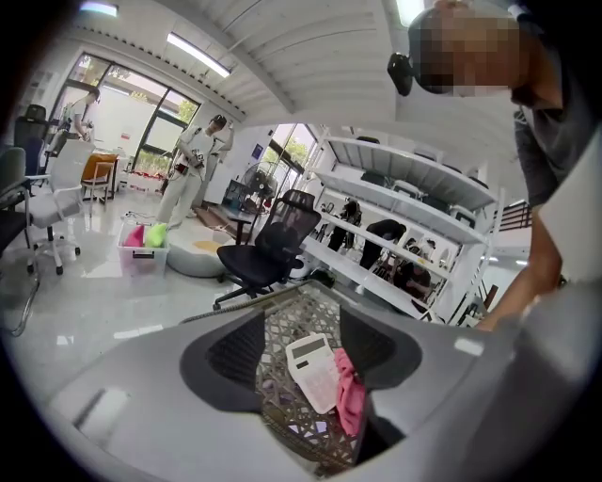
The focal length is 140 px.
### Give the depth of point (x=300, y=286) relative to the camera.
60.3 cm.

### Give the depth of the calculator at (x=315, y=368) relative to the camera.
23.2 cm.

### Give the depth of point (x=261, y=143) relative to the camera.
401.2 cm.

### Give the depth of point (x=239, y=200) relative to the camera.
413.6 cm.

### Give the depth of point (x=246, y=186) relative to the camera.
418.2 cm.

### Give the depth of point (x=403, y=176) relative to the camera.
139.0 cm.

